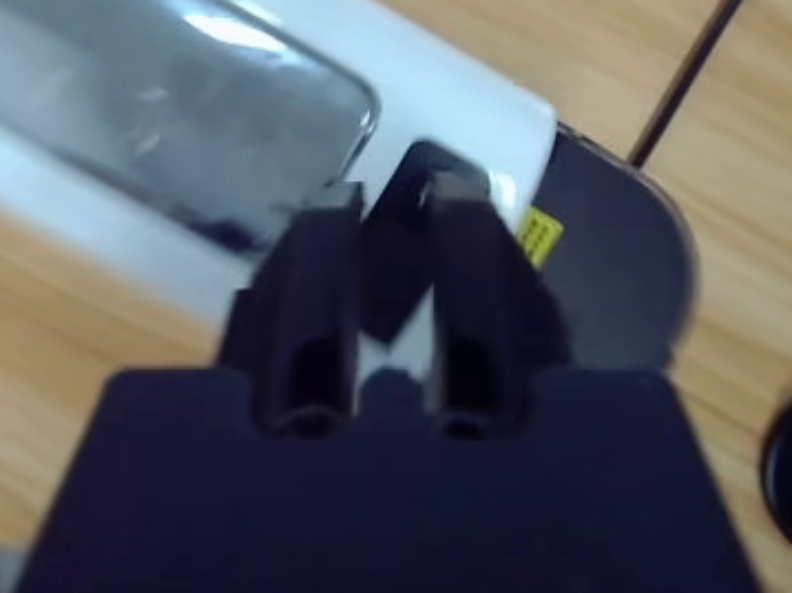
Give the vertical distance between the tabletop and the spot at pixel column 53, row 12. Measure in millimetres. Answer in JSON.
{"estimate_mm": 218}

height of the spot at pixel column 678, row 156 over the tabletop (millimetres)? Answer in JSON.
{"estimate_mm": 0}

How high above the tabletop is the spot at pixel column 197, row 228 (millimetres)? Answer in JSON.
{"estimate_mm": 214}

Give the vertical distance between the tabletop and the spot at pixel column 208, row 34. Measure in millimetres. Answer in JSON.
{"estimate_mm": 216}

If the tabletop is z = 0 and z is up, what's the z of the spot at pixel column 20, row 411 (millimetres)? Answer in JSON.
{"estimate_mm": 0}

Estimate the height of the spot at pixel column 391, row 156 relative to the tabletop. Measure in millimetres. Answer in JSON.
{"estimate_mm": 217}

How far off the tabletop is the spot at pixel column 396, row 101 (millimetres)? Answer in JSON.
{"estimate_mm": 214}

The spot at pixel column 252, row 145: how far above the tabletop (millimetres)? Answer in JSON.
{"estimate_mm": 218}

